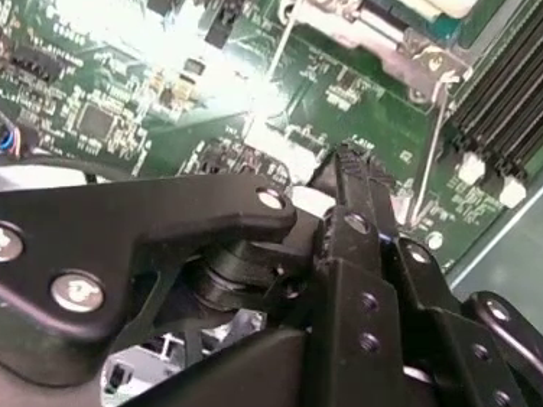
**Question:** Depth of the cpu cover seen at x=407, y=36 from the viewer?
**Answer:** approx. 19.7 cm

**Question:** Depth of the spot at pixel x=49, y=313 from the viewer?
**Answer:** approx. 6.6 cm

**Question:** Depth of the spot at pixel x=386, y=114 from the viewer?
**Answer:** approx. 21.8 cm

**Question:** Depth of the spot at pixel x=28, y=185 from the viewer?
**Answer:** approx. 25.8 cm

